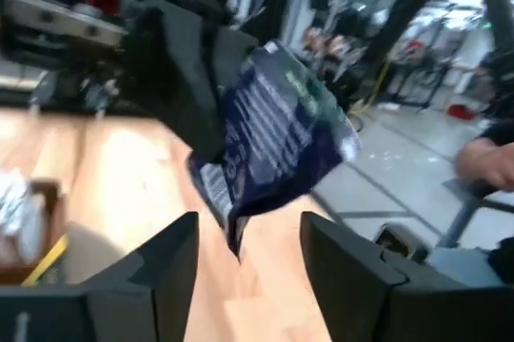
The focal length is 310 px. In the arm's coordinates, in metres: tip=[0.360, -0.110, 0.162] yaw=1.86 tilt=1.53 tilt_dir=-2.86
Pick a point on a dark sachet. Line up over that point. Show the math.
Dark sachet: pixel (291, 137)
Going straight down, the gripper lands at: (251, 227)
Gap right in the image ≈ 0.007 m
Gap up in the image ≈ 0.008 m
Image right, in the arm's axes = (cos(yaw), sin(yaw)) = (cos(1.86), sin(1.86)) = (-0.285, 0.958)
Image up, in the arm's axes = (-sin(yaw), cos(yaw)) = (-0.958, -0.285)
Move = gap right × image right + gap up × image up = 0.007 × (-0.285, 0.958) + 0.008 × (-0.958, -0.285) = (-0.010, 0.004) m
New position = tip + move = (0.360, -0.110) + (-0.010, 0.004) = (0.350, -0.106) m
Distance to move = √((-0.010)² + 0.004²) = 0.011 m
Lined up before moving (within 0.02 m)? 0.011 < 0.02, so yes
